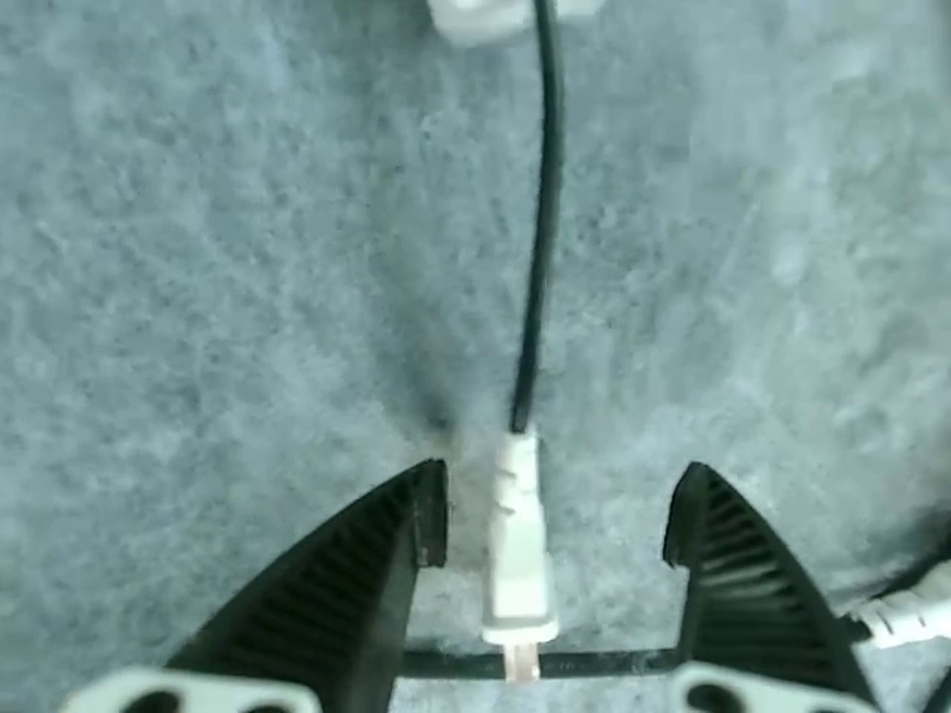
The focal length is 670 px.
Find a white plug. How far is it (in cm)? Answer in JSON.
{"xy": [520, 617], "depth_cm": 12.3}
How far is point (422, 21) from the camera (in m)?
0.110
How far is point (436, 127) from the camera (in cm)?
11.5
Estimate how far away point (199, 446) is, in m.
0.121
